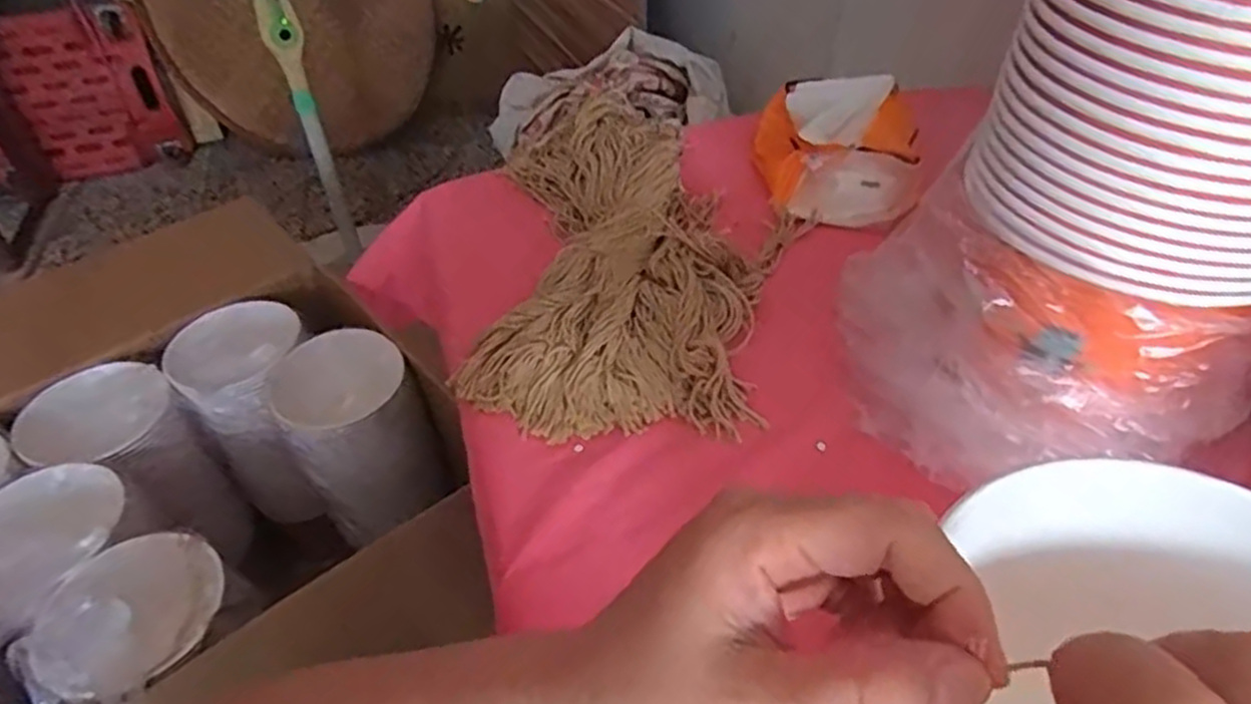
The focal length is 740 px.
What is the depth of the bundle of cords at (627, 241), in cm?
53.9
